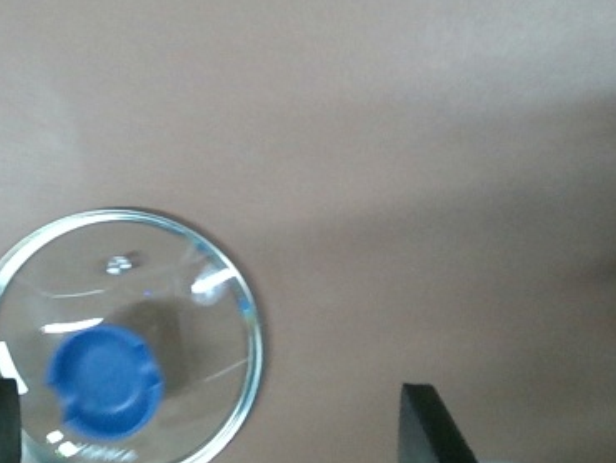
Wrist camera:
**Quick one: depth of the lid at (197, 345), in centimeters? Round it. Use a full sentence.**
From the lens, the lid at (197, 345) is about 39cm away.

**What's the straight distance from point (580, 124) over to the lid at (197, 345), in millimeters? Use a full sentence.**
distance from point (580, 124) to the lid at (197, 345) is roughly 272mm

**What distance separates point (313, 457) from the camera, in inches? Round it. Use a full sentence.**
From the lens, point (313, 457) is about 16in away.

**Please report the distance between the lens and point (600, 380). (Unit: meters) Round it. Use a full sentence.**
Point (600, 380) lies at roughly 0.43m from the camera.

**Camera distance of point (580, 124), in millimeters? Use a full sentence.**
The range from the camera to point (580, 124) is 409mm.

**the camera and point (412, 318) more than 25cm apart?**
Yes

